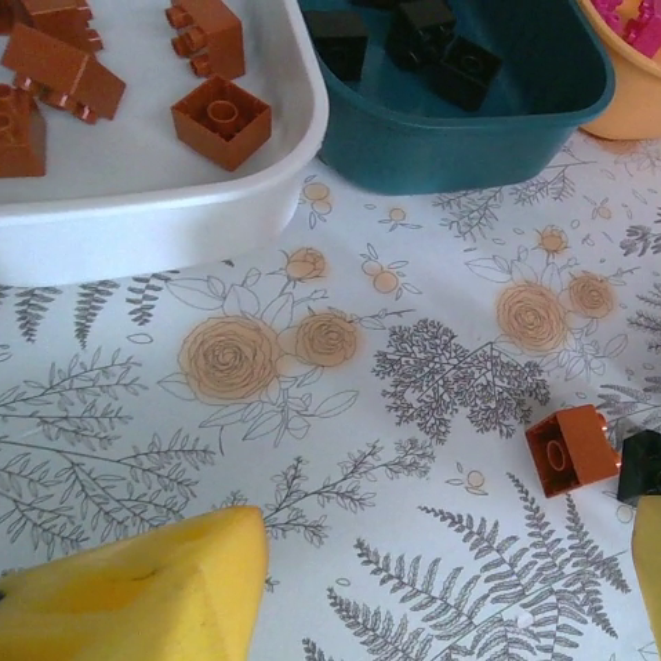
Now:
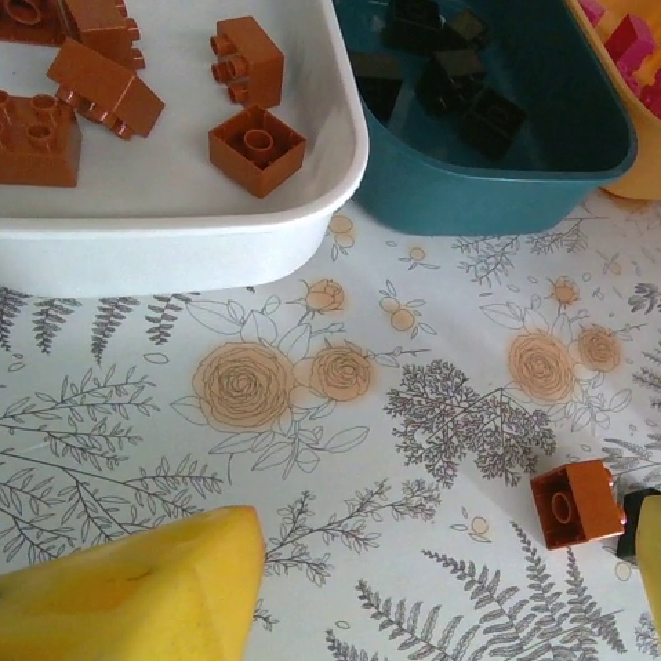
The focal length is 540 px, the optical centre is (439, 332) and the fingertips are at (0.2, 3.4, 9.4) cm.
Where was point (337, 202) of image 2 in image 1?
[297, 163]
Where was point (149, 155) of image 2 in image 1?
[116, 137]
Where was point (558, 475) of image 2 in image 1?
[550, 423]
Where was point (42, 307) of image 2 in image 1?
[23, 297]
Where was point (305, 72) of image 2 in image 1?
[265, 37]
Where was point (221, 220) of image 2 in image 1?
[189, 191]
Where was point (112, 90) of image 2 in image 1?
[68, 73]
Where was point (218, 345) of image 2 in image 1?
[201, 321]
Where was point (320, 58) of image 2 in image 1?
[275, 20]
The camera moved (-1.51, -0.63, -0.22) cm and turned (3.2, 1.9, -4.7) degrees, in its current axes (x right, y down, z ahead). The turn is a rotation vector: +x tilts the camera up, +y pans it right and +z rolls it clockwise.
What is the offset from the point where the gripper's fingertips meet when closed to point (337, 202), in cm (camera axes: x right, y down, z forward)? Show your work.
Match in image 1: (297, 163)
Lens distortion: small
Corrected for the turn = (297, 163) rotated by (-3.2, -1.9, 4.7) degrees = (293, 183)
Shift in x = 293 − 337 = -44 px
Pixels from centre = 293 − 439 = -146 px
Depth = (focal length × move right − pixels from centre × move ahead) / shift = (540 × (-1.51) − (-146) × (-0.22)) / (-44) = (-815.4 − 32.12) / (-44) = -847.52 / (-44) = 19.3 cm
Right of the camera = (x − centre x) × depth / focal length = (337 − 439) × 19.3 / 540 = -3.6 cm
Down from the camera = (y − centre y) × depth / focal length = (202 − 332) × 19.3 / 540 = -4.6 cm
From the fingertips = (right, down, depth) − fingertips = (-3.6, -4.6, 19.3) − (0.2, 3.4, 9.4) = (-3.8, -8.0, 9.9) cm
If I closed now, would that point be between the fingertips? no
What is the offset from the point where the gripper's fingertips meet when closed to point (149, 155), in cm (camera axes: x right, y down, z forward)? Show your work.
Match in image 1: (116, 137)
Lens distortion: small
Corrected for the turn = (116, 137) rotated by (-3.2, -1.9, 4.7) degrees = (114, 141)
Shift in x = 114 − 149 = -35 px
Pixels from centre = 114 − 439 = -325 px
Depth = (focal length × move right − pixels from centre × move ahead) / shift = (540 × (-1.51) − (-325) × (-0.22)) / (-35) = (-815.4 − 71.5) / (-35) = -886.9 / (-35) = 25.3 cm
Right of the camera ≈ -13.8 cm
Down from the camera ≈ -8.4 cm
From the fingertips = (right, down, depth) − fingertips = (-13.8, -8.4, 25.3) − (0.2, 3.4, 9.4) = (-14.0, -11.8, 15.9) cm
If I closed now, would that point be between the fingertips? no
